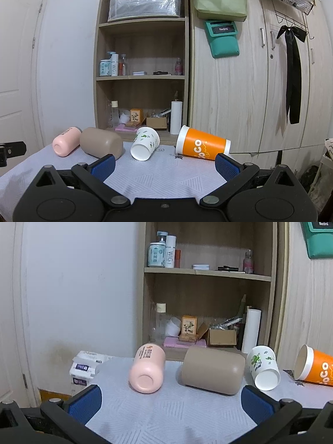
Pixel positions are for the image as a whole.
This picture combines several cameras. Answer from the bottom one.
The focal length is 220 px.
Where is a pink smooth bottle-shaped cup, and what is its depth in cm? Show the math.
Pixel: (147, 372)
Edge pixels: (131, 367), (164, 370)
Span in the image = √((164 − 131)² + (370 − 367)²) = 33 px
Actual span ≈ 5.7 cm
Depth = focal length × actual span ÷ span in the image = 220 × 5.7 ÷ 33 = 38.0 cm
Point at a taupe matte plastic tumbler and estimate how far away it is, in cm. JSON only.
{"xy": [212, 370], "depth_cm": 37.4}
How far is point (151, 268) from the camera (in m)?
0.746
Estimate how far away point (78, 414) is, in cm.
10.5
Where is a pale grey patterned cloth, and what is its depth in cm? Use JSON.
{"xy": [166, 418], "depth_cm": 31.1}
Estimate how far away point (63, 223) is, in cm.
104.4
